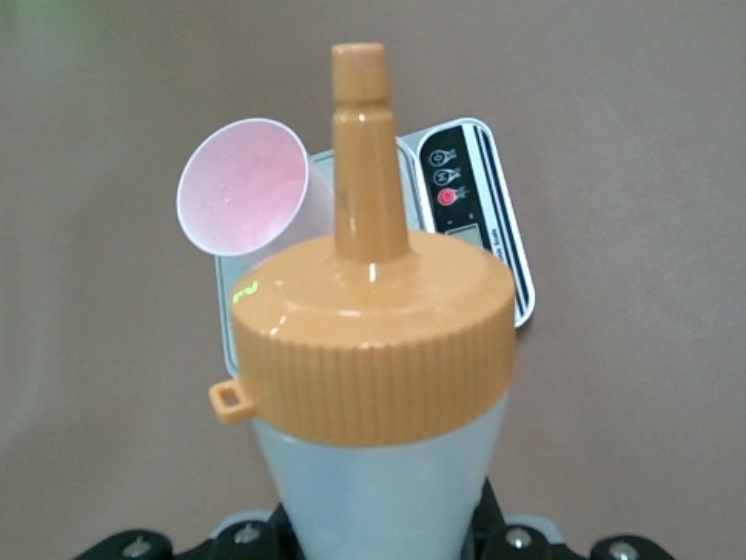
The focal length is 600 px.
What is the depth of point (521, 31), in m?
0.43
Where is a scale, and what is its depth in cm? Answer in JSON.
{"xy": [455, 188], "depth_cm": 38.9}
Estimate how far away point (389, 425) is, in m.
0.09
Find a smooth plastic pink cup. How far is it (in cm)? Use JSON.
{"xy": [253, 199], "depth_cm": 32.4}
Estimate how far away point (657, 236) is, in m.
0.37
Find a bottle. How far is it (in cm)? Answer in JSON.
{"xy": [376, 327], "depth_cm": 8.7}
